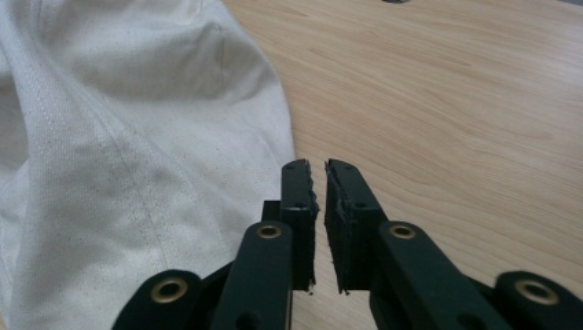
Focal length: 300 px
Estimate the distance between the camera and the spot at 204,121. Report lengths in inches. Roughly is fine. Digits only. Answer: 9
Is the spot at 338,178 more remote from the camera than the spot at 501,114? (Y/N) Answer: N
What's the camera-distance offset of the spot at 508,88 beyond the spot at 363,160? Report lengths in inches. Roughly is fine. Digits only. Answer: 2
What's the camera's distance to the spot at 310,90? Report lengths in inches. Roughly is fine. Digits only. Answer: 10
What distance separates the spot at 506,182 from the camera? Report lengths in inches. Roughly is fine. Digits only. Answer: 8
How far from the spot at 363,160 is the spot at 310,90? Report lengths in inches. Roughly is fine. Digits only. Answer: 3
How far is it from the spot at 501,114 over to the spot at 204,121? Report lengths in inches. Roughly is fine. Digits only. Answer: 9
